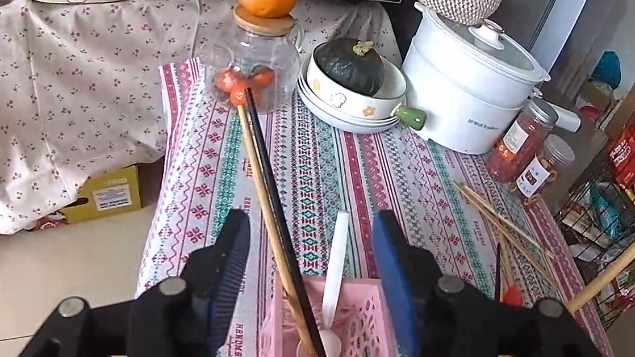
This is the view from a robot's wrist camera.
To grasp the squash near (349,62), what opening width is needed, in m?
Answer:
0.104
Would you say the pink lattice holder or the squash near (349,62) is farther from the camera?
Answer:
squash
